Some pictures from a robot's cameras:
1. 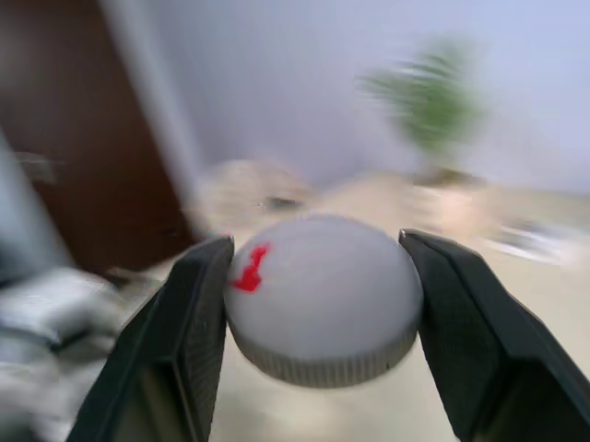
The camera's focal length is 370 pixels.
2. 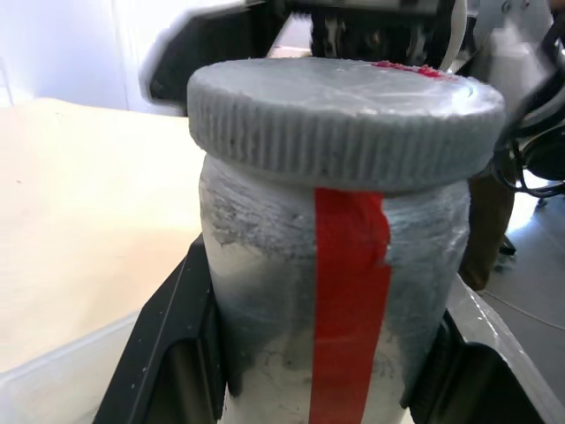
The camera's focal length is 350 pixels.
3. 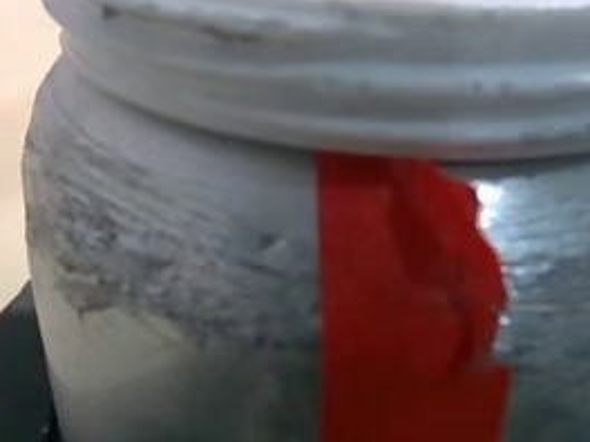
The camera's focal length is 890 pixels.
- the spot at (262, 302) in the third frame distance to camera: 5 cm.
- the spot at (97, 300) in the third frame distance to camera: 6 cm.
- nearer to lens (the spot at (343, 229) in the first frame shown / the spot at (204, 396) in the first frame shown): The spot at (204, 396) in the first frame shown.
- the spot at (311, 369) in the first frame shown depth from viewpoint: 7 cm.
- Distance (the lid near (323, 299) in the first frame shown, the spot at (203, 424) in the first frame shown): 3 cm.
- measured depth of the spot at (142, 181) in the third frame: 5 cm.
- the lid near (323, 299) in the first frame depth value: 8 cm.
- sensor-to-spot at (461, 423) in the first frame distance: 7 cm.
